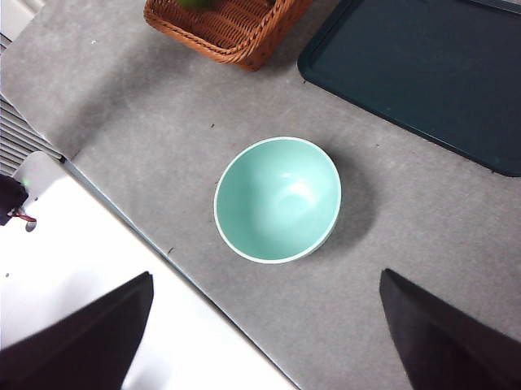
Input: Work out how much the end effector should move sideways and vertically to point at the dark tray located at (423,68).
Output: right: 16.2 cm / up: 5.5 cm
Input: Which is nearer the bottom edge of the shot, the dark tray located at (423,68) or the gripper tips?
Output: the gripper tips
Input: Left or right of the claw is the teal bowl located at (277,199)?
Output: right
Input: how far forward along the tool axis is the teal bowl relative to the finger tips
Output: 25.5 cm
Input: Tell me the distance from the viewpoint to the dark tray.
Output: 38.2 cm
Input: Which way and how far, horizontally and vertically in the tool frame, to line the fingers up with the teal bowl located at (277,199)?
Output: right: 1.0 cm / down: 7.3 cm
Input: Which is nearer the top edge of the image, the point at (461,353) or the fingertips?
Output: the fingertips
